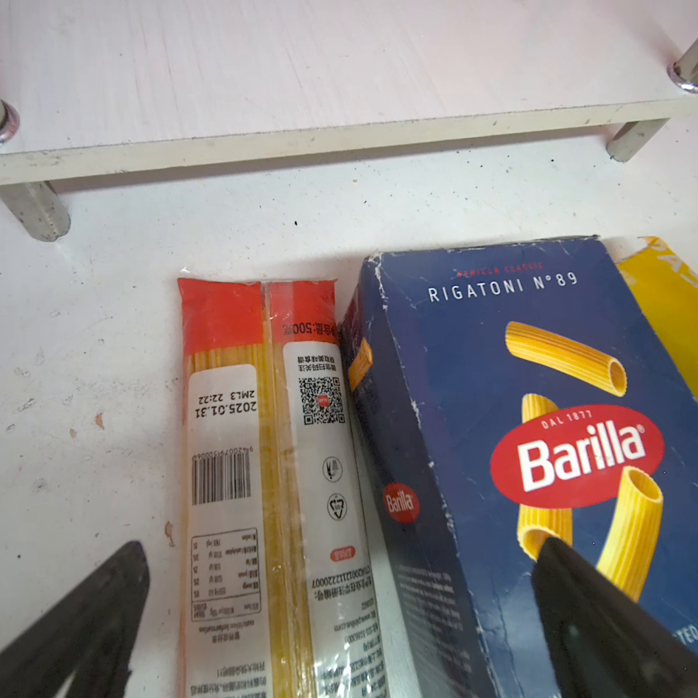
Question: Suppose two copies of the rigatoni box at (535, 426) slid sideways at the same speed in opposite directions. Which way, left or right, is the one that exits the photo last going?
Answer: left

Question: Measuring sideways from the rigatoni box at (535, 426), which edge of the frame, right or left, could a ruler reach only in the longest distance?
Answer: left

